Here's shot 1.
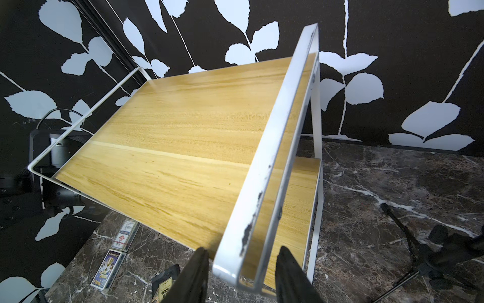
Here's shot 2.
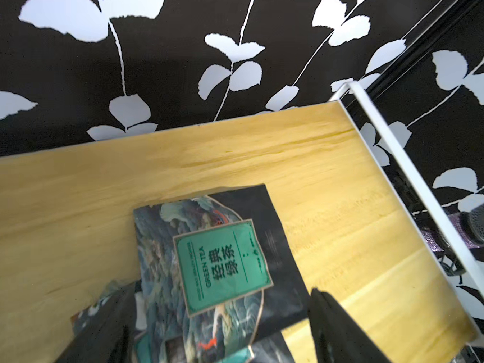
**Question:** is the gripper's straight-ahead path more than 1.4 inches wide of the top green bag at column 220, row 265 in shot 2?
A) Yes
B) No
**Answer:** B) No

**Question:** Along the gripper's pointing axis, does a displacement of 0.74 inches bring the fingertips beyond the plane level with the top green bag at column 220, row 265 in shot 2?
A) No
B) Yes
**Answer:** A) No

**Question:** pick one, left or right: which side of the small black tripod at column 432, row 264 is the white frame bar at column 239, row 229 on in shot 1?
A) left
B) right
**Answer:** A) left

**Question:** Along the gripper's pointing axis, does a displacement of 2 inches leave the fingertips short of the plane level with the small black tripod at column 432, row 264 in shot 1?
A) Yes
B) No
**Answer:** A) Yes

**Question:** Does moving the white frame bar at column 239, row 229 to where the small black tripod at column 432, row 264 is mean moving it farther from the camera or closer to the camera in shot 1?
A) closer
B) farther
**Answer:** B) farther

